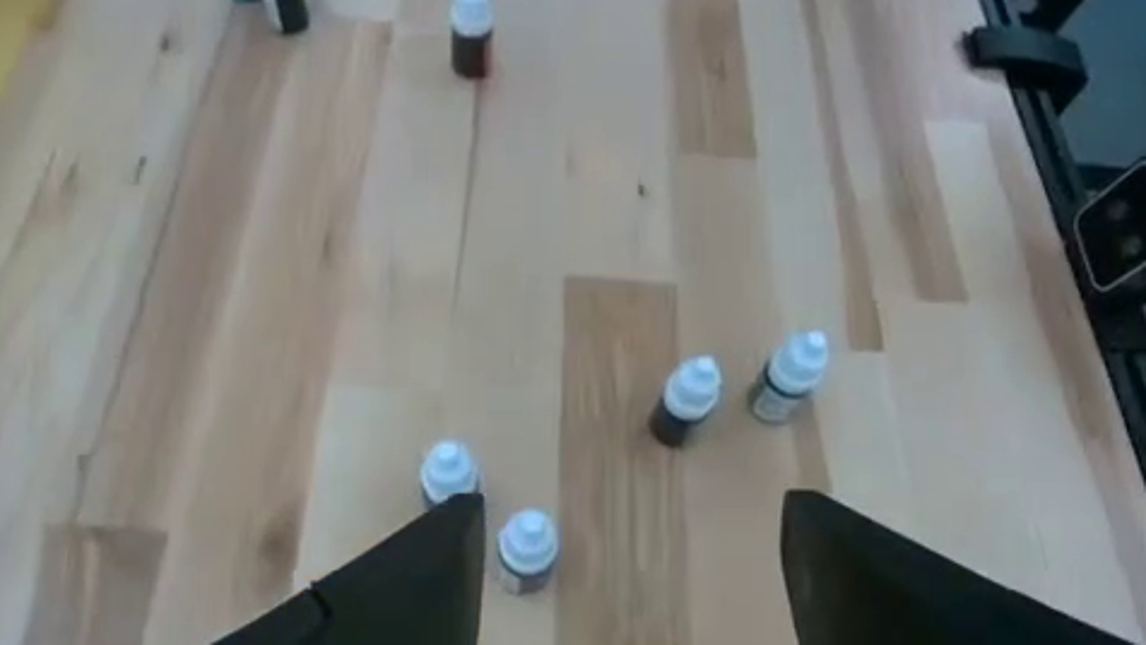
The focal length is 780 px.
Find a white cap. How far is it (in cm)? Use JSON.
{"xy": [528, 535], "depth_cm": 23.0}
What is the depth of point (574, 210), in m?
0.341
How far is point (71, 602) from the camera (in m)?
0.248
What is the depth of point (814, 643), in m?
0.094
